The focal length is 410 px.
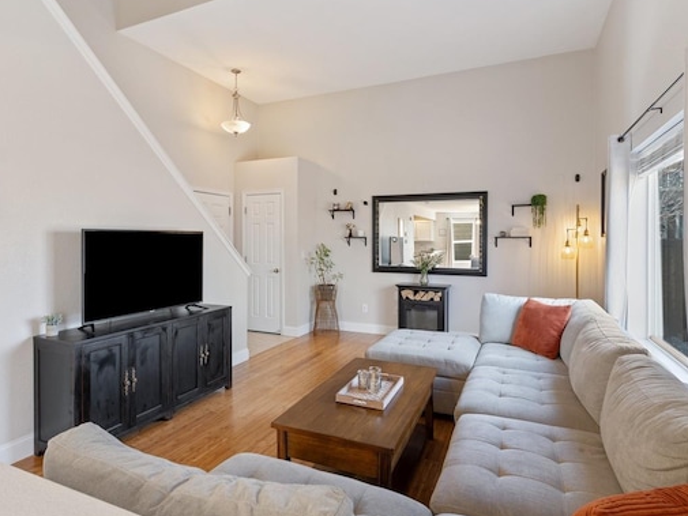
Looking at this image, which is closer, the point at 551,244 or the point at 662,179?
the point at 662,179

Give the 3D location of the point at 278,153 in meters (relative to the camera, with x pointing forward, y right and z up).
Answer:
(6.34, -1.03, 1.63)

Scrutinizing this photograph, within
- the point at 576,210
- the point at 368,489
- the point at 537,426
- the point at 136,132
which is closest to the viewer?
the point at 368,489

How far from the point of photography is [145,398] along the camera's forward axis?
291 centimetres

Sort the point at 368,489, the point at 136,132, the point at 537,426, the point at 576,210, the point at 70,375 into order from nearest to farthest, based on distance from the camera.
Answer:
the point at 368,489 → the point at 537,426 → the point at 70,375 → the point at 136,132 → the point at 576,210

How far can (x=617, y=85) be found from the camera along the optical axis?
3.50 meters

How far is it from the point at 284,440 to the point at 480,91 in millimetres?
4797

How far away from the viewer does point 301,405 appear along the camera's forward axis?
7.60ft

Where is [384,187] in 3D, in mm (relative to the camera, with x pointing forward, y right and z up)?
(5789, 555, 992)

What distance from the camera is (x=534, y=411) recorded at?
225 centimetres

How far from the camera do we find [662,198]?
9.24 feet

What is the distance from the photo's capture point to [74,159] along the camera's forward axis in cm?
285

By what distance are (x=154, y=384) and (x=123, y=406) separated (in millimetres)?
271

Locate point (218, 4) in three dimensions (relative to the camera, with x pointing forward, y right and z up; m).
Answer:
(3.66, -1.15, 2.31)

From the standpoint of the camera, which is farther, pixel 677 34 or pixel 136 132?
pixel 136 132

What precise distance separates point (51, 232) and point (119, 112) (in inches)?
42.9

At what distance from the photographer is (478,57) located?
494 centimetres

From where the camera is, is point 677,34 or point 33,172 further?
point 33,172

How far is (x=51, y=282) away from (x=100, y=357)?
650mm

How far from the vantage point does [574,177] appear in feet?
16.0

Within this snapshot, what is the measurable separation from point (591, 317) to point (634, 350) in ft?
2.34

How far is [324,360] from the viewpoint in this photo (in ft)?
15.1

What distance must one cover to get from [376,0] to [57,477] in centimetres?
400
